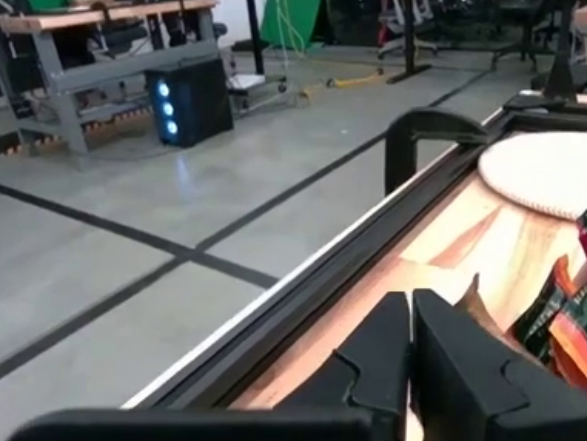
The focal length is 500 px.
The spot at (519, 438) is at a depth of 4.7 cm.
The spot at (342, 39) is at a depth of 531.4 cm.
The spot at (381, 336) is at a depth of 7.9 cm.
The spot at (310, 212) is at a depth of 235.5 cm.
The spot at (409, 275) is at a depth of 31.3 cm.
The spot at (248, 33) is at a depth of 501.2 cm.
